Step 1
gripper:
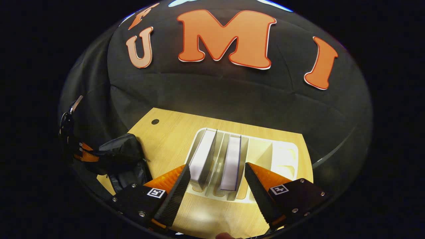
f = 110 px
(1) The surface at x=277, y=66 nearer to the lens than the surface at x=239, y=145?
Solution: no
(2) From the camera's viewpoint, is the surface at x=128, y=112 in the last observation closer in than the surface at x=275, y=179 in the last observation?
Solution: no
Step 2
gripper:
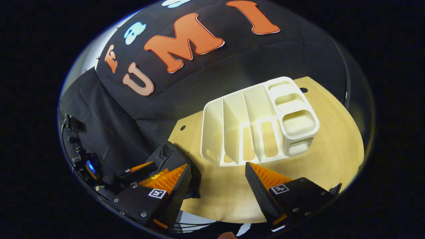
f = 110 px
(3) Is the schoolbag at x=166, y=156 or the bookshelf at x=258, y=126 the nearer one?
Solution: Closer: the bookshelf
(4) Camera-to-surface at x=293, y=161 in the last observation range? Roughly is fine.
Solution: 25 cm, roughly.
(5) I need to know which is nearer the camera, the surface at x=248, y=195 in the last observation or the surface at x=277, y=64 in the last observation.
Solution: The closer one is the surface at x=248, y=195 in the last observation.
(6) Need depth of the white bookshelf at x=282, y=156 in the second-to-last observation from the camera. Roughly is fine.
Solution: 25 cm.
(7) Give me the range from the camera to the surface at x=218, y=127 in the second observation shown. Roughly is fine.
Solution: It's roughly 46 cm from the lens.
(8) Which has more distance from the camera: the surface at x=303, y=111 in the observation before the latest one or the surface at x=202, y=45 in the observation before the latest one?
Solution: The surface at x=303, y=111 in the observation before the latest one, it's more distant.
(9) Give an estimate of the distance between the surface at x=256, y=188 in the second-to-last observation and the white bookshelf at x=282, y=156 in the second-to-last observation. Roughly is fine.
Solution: Roughly 23 cm.
